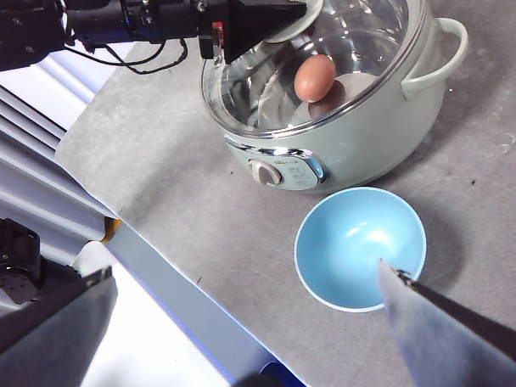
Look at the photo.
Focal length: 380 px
EE-frame vertical error the brown egg at 315,75 (inches)	up 2.0
fingertip approach offset of the lid at 366,36 (inches)	14.6
the brown egg at 315,75 left/right of gripper	right
sideways and up-down end effector shift to the lid at 366,36 (inches)	right 5.3, up 3.6
approach-axis distance from the fingertips to the brown egg at 315,75 (inches)	13.1
